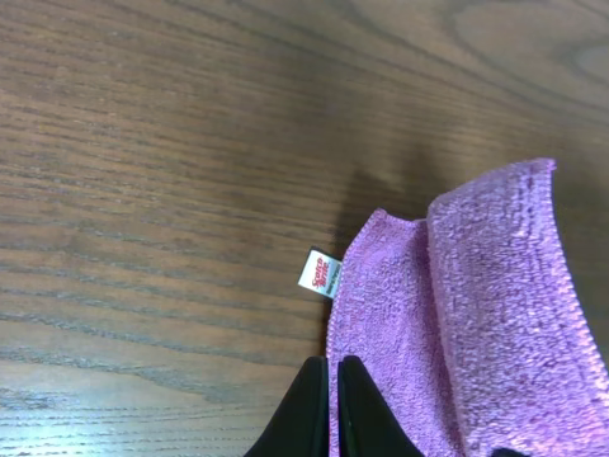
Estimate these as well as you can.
Pixel (x=360, y=197) appears at a camera distance of 24 centimetres.
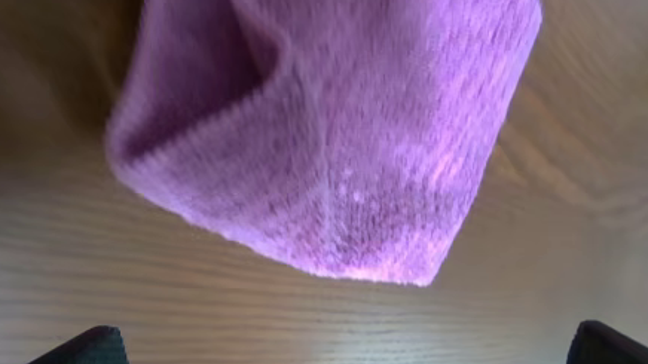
Pixel (x=550, y=72) appears at a camera distance of 28 centimetres.
